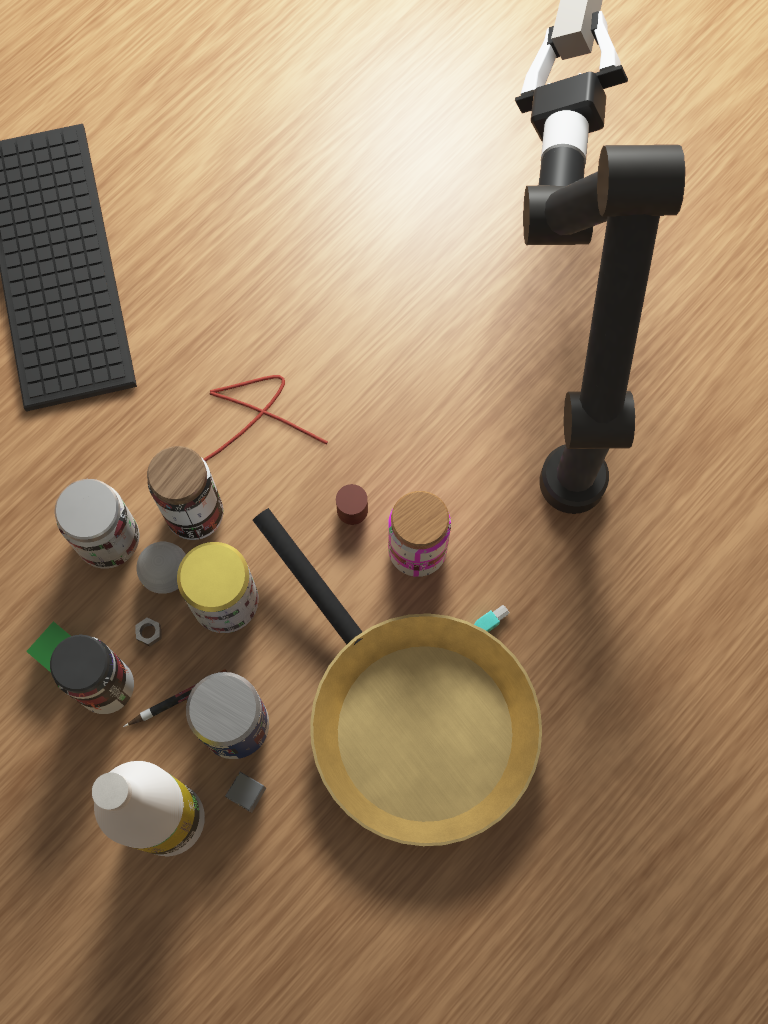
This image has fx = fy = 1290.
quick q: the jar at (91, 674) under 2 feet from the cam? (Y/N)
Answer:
N
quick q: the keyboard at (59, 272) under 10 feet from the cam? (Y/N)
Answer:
Y
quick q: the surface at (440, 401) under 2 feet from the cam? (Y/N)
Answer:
N
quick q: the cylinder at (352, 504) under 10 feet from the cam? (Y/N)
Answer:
Y
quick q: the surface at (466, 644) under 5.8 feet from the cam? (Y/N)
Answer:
Y
